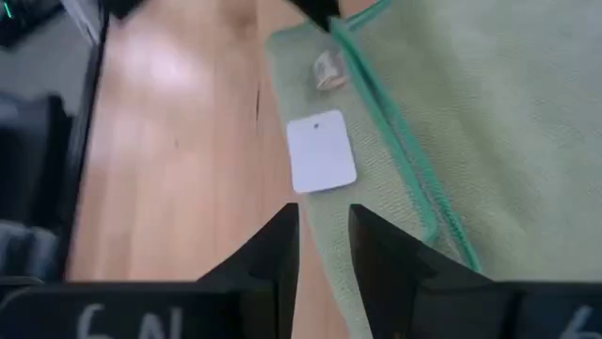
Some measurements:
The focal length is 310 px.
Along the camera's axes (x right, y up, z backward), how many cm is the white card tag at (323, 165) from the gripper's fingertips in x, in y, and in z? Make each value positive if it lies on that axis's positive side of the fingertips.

0.3, 2.2, -8.3

